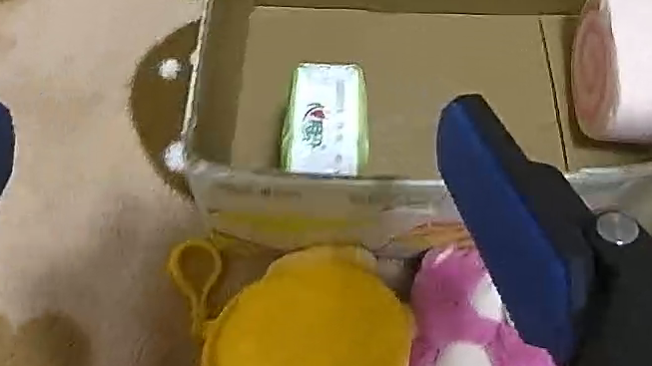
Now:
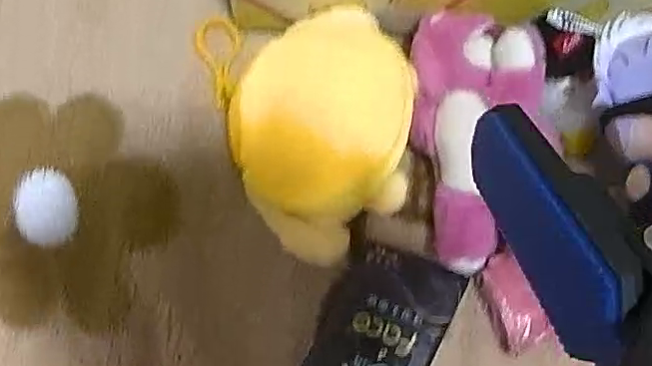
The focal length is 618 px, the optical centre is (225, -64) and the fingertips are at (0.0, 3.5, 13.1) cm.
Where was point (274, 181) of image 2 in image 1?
out of view
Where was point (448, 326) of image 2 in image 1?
out of view
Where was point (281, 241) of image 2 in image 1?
out of view
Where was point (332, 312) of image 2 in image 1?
out of view
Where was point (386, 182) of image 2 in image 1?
out of view
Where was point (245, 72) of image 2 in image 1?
[222, 316]
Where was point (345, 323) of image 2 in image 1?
out of view
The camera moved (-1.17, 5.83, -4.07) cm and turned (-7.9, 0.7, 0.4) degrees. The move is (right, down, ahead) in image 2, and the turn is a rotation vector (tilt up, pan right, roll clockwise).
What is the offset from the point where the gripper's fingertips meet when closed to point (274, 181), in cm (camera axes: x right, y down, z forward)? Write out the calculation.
Match in image 1: out of view, so can't triangulate
Estimated depth ≈ 22.9 cm
Right of the camera ≈ 1.9 cm
Down from the camera ≈ 9.6 cm
Offset = (right, down, depth) − fingertips = (1.9, 9.6, 22.9) − (0.0, 3.5, 13.1) = (1.9, 6.1, 9.8) cm
Would closing now pinch that exact spot? no
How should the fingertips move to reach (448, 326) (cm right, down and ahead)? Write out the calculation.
Match in image 1: out of view, so can't triangulate
Estimated depth ≈ 19.6 cm
Right of the camera ≈ 8.8 cm
Down from the camera ≈ 15.4 cm
Offset = (right, down, depth) − fingertips = (8.8, 15.4, 19.6) − (0.0, 3.5, 13.1) = (8.8, 11.9, 6.5) cm
Would closing now pinch that exact spot? no
